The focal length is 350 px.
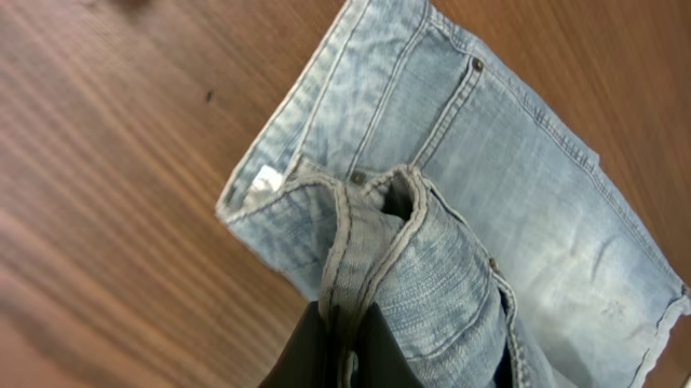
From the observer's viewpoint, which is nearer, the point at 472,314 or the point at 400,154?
the point at 472,314

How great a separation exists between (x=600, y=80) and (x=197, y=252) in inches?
13.76

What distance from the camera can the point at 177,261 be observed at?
18.6 centimetres

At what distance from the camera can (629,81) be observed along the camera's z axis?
0.320 m

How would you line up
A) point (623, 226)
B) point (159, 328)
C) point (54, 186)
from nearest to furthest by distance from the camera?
point (54, 186)
point (159, 328)
point (623, 226)

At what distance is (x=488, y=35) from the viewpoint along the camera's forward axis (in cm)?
24.6

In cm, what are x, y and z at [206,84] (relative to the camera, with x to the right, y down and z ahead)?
(-7.1, -5.6, 17.8)

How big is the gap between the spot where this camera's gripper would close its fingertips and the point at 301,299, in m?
0.130

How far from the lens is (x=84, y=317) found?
173 mm

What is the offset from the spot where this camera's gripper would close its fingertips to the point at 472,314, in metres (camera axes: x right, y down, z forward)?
(0.066, 0.028, 0.084)

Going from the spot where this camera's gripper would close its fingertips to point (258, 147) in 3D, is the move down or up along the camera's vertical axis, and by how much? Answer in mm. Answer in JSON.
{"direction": "up", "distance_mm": 60}

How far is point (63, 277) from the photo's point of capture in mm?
166

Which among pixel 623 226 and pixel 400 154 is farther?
pixel 623 226

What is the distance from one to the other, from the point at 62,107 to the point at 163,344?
5.08 inches

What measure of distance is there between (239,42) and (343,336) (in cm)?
15.9

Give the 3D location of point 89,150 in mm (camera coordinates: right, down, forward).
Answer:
(-120, -21, 162)

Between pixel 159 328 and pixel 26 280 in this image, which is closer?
pixel 26 280

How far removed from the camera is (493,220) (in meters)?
0.273

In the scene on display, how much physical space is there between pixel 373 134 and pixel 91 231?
0.157m

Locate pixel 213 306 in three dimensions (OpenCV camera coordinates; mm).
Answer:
(-75, 63, 197)

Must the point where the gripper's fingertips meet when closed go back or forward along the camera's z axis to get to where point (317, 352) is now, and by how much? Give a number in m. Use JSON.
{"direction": "back", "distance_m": 0.025}

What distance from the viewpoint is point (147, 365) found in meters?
0.188

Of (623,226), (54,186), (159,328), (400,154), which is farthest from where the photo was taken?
(623,226)

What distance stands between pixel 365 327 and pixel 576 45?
0.315 metres

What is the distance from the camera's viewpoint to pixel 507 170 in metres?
0.270

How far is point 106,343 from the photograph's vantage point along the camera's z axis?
0.178 metres

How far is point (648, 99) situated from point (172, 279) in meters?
0.436
